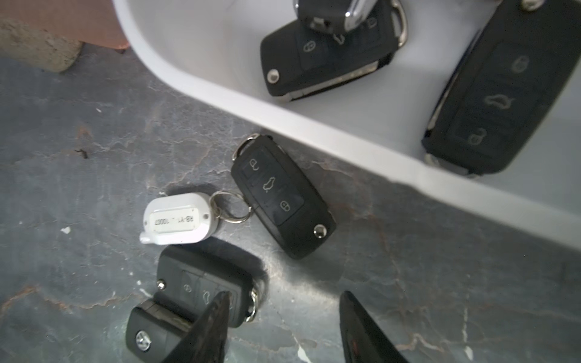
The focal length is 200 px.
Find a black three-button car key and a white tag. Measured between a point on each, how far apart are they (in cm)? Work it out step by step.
Black three-button car key: pixel (311, 61), depth ~ 9.8 cm
White tag: pixel (178, 220), depth ~ 13.0 cm
Gap in the image plane ~ 11.2 cm
Depth gap = 13.0 - 9.8 = 3.2 cm
Straight-line distance = sqrt(gap in the image plane**2 + depth gap**2) = sqrt(11.2**2 + 3.2**2) = 11.6 cm
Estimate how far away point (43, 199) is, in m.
0.186
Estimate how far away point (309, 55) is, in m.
0.098
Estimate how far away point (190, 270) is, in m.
0.123
